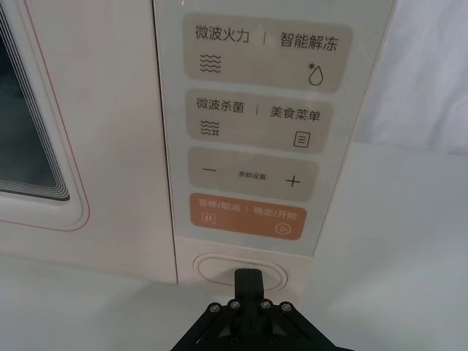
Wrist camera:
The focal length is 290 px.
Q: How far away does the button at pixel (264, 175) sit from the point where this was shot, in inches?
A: 5.2 in
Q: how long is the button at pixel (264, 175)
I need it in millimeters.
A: 58 mm
